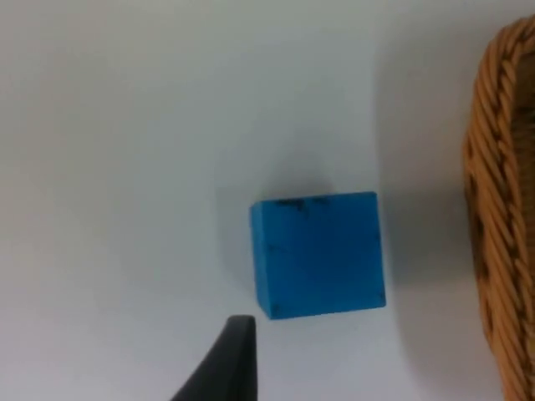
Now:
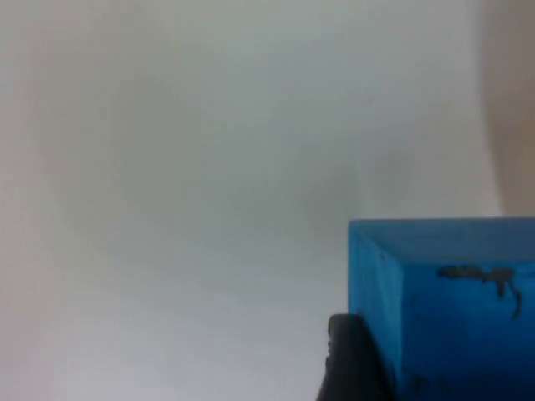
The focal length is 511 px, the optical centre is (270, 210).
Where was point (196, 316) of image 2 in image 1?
[131, 270]
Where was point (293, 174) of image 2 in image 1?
[226, 163]
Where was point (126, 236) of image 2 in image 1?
[81, 196]
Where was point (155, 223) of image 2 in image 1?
[107, 189]
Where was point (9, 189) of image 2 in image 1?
out of view
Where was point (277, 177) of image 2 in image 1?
[213, 164]
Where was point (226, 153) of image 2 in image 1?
[174, 139]
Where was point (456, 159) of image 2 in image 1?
[352, 168]
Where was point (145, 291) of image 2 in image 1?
[90, 245]
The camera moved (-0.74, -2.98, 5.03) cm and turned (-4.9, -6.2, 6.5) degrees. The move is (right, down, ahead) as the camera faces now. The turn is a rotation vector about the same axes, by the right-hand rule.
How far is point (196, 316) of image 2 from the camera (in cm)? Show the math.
In image 1: (131, 270)
Lens distortion: small
With the camera's turn undone = (131, 270) rotated by (4.9, 6.2, -6.5) degrees = (195, 237)
Disparity in y = 237 - 316 = -79 px
Pixels from centre = 237 - 210 = 27 px
Depth = (focal length × move down - pixels from centre × move ahead) / disparity = (511 × (-2.98) - 27 × 5.03) / (-79) = (-1522.78 - 135.81) / (-79) = -1658.59 / (-79) = 21.0 cm
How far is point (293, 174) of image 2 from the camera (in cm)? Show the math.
In image 1: (226, 163)
Lens distortion: small
With the camera's turn undone = (226, 163) rotated by (4.9, 6.2, -6.5) degrees = (274, 121)
Disparity in y = 121 - 174 = -53 px
Pixels from centre = 121 - 210 = -89 px
Depth = (focal length × move down - pixels from centre × move ahead) / disparity = (511 × (-2.98) - (-89) × 5.03) / (-53) = (-1522.78 - (-447.67)) / (-53) = -1075.11 / (-53) = 20.3 cm
